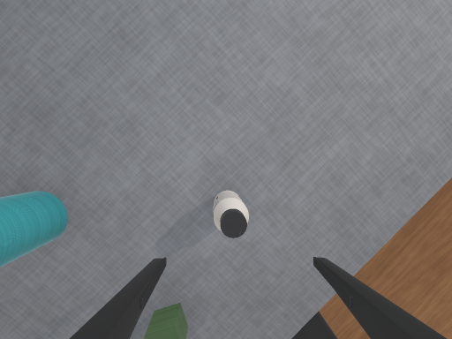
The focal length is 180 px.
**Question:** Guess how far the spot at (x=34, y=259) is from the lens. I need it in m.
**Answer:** 0.282 m.

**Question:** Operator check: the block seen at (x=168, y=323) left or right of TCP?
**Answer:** Left.

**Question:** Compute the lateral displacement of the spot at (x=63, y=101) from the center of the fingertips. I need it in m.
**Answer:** Left 0.245 m.

